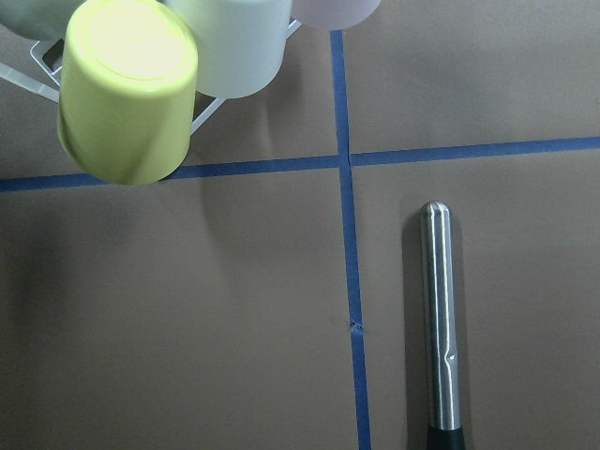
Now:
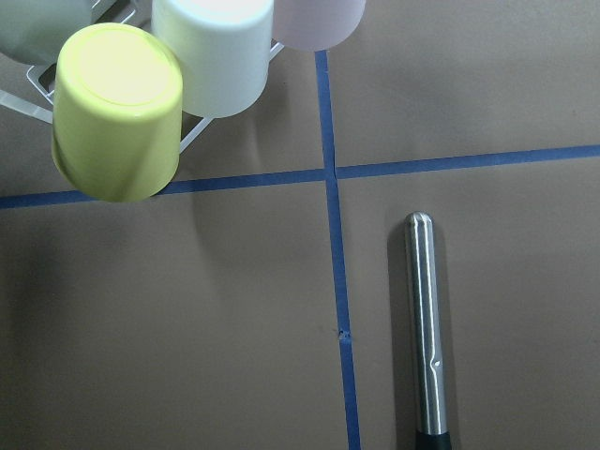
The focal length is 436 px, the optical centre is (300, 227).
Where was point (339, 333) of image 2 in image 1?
[351, 324]
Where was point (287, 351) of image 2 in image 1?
[297, 342]
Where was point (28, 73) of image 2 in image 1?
[32, 50]
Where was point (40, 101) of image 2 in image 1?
[45, 80]
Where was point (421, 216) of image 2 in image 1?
[438, 205]
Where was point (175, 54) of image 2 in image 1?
[190, 27]
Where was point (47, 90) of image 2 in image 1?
[51, 69]
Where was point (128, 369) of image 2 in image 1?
[133, 359]
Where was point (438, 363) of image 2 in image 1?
[452, 356]
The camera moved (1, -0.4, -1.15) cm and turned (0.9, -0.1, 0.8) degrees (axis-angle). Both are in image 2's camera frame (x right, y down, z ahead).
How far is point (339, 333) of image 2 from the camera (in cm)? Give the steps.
Match in image 1: (351, 324)
Lens distortion: small
Without the rotation = (351, 324) rotated by (-0.9, 0.1, -0.8) degrees = (353, 331)
Shift in x = 353 − 339 = 14 px
Pixels from centre = 353 − 300 = 53 px
Depth = (focal length × move right − pixels from centre × move ahead) / shift = (436 × 1 − 53 × (-1.15)) / 14 = (436 − (-60.95)) / 14 = 496.95 / 14 = 35.5 cm
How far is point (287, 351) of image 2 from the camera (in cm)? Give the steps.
Match in image 1: (297, 342)
Lens distortion: small
Without the rotation = (297, 342) rotated by (-0.9, 0.1, -0.8) degrees = (299, 349)
Shift in x = 299 − 287 = 12 px
Pixels from centre = 299 − 300 = -1 px
Depth = (focal length × move right − pixels from centre × move ahead) / shift = (436 × 1 − (-1) × (-1.15)) / 12 = (436 − 1.15) / 12 = 434.85 / 12 = 36.2 cm
